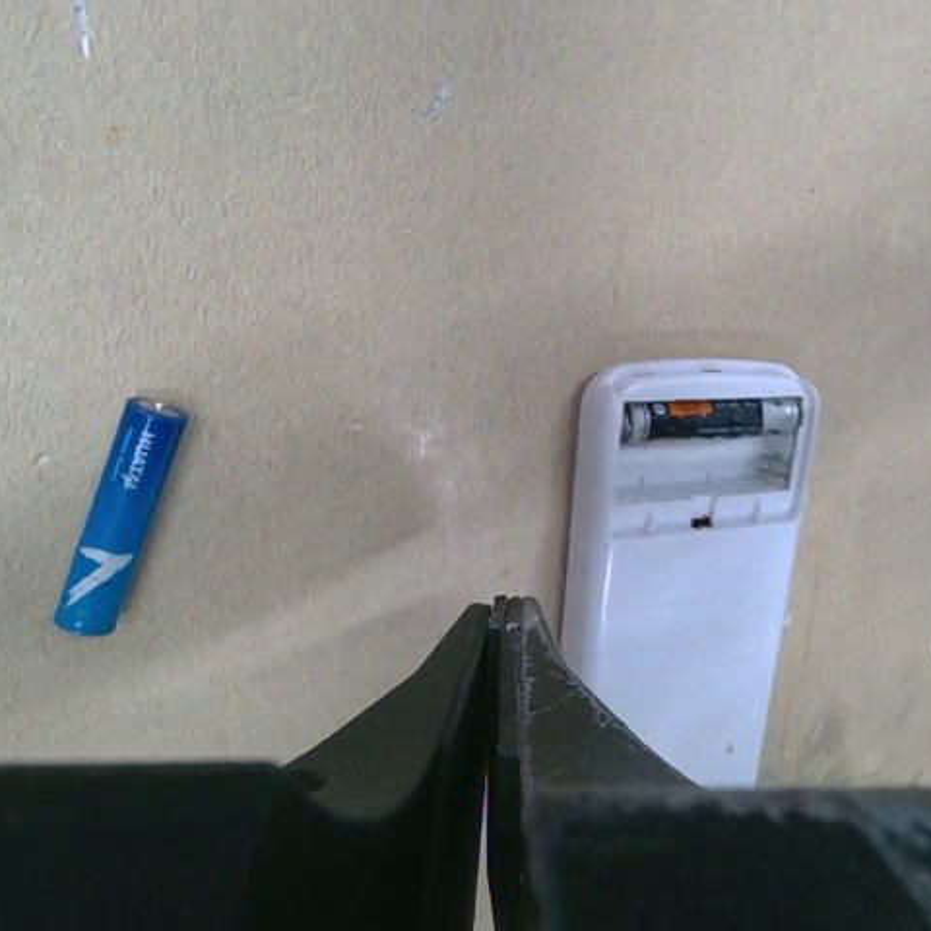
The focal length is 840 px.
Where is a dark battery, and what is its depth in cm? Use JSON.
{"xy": [743, 416], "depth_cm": 17.5}
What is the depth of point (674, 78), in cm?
16.4
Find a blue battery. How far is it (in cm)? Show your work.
Position in the image: (132, 483)
Opposite edges: (81, 635), (159, 402)
Apparent span = sqrt((159 - 81)^2 + (635 - 402)^2) = 246 px
True span: about 4.3 cm
Depth = focal length * true span / apparent span = 840 * 4.3 / 246 = 14.7 cm
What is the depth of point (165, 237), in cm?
13.8
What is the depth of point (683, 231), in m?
0.175
